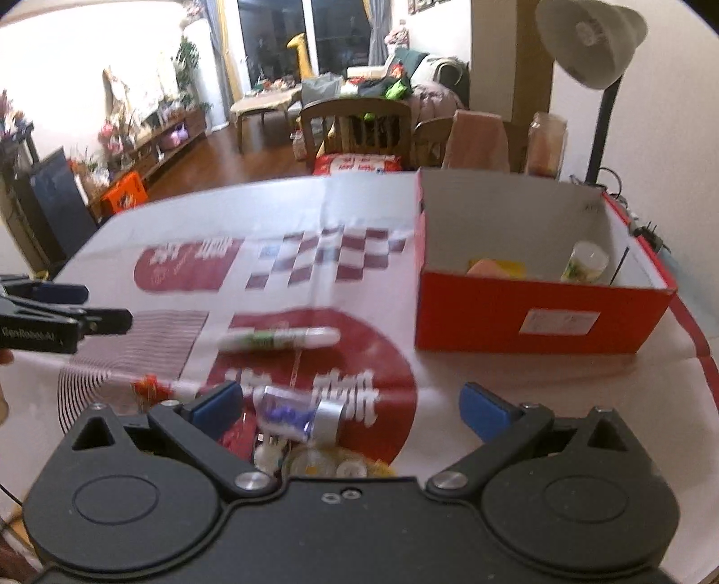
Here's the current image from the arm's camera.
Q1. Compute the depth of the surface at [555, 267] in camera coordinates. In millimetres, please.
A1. Around 400 mm

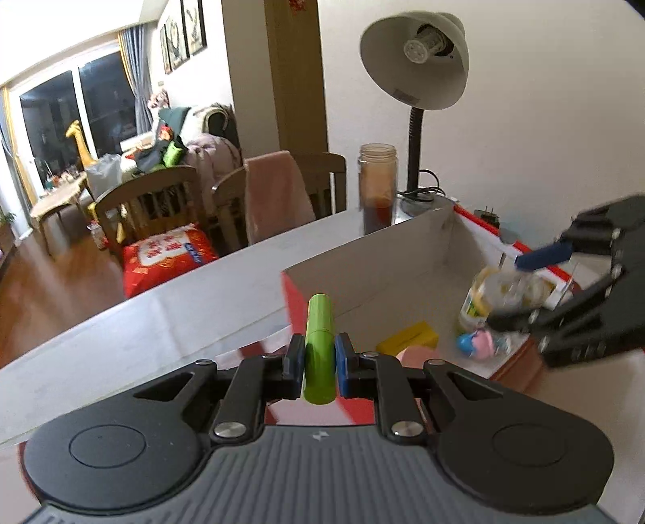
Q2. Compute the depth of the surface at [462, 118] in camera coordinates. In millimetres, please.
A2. Around 590 mm

